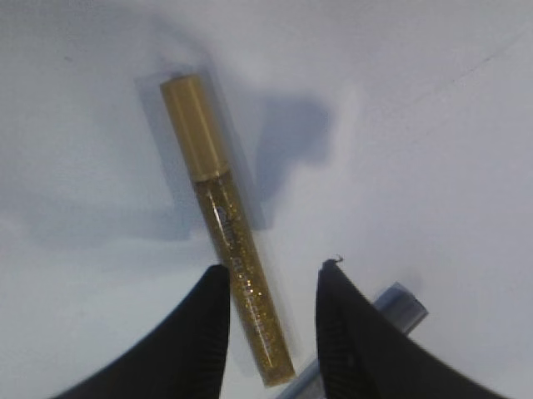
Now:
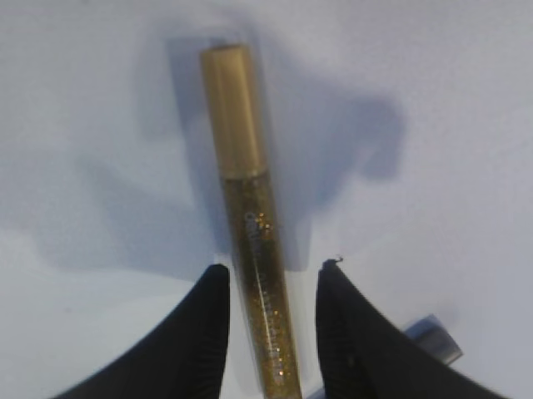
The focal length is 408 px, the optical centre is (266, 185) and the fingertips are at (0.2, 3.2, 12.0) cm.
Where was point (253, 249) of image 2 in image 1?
[226, 237]
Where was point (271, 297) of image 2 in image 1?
[248, 277]
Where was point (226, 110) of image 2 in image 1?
[187, 127]
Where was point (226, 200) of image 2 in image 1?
[198, 200]
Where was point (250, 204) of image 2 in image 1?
[217, 200]
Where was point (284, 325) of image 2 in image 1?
[265, 302]
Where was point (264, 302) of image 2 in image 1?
[243, 283]
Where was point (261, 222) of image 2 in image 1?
[230, 213]
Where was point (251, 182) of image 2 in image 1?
[216, 182]
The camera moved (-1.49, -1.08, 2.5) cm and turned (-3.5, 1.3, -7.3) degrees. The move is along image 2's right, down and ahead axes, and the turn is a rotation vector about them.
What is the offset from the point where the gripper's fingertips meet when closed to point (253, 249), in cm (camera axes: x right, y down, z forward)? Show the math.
In image 1: (226, 237)
Lens distortion: small
Without the rotation = (226, 237) rotated by (3.5, -1.3, 7.3) degrees = (212, 206)
Disparity in y = 206 - 249 = -43 px
Pixels from centre = 206 - 185 = 21 px
Depth = (focal length · move down - pixels from centre · move ahead) / disparity = (408 · (-1.08) - 21 · 2.5) / (-43) = (-440.64 - 52.5) / (-43) = -493.14 / (-43) = 11.5 cm
Right of the camera = (x - centre x) · depth / focal length = (253 - 266) · 11.5 / 408 = -0.4 cm
Down from the camera = (y - centre y) · depth / focal length = (249 - 185) · 11.5 / 408 = 1.8 cm
From the fingertips = (right, down, depth) - fingertips = (-0.4, 1.8, 11.5) - (0.2, 3.2, 12.0) = (-0.6, -1.4, -0.5) cm
Would closing now pinch that exact spot? maybe
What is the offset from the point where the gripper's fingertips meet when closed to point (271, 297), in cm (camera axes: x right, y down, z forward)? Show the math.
In image 1: (248, 277)
Lens distortion: small
Without the rotation = (248, 277) rotated by (3.5, -1.3, 7.3) degrees = (229, 248)
Disparity in y = 248 - 297 = -49 px
Pixels from centre = 248 - 185 = 63 px
Depth = (focal length · move down - pixels from centre · move ahead) / disparity = (408 · (-1.08) - 63 · 2.5) / (-49) = (-440.64 - 157.5) / (-49) = -598.14 / (-49) = 12.2 cm
Right of the camera = (x - centre x) · depth / focal length = (271 - 266) · 12.2 / 408 = 0.1 cm
Down from the camera = (y - centre y) · depth / focal length = (297 - 185) · 12.2 / 408 = 3.3 cm
From the fingertips = (right, down, depth) - fingertips = (0.1, 3.3, 12.2) - (0.2, 3.2, 12.0) = (-0.1, 0.1, 0.2) cm
Would closing now pinch that exact spot? yes
